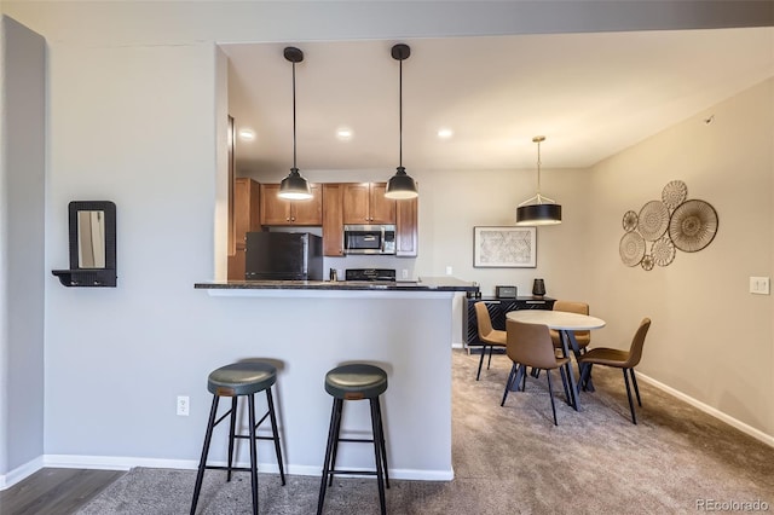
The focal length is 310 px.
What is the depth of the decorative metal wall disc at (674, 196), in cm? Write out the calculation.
Edges: (663, 203), (685, 183)
Physical span ≈ 28.5 cm
Apparent span = √((685 − 663)² + (203 − 183)²) = 30 px
Distance from the camera = focal length × physical span / apparent span = 310 × 28.5 / 30 = 294.5 cm
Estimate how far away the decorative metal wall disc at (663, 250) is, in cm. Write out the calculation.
Edges: (656, 240), (669, 264)
Physical span ≈ 27.3 cm
Apparent span = √((669 − 656)² + (264 − 240)²) = 27 px
Distance from the camera = focal length × physical span / apparent span = 310 × 27.3 / 27 = 313.4 cm
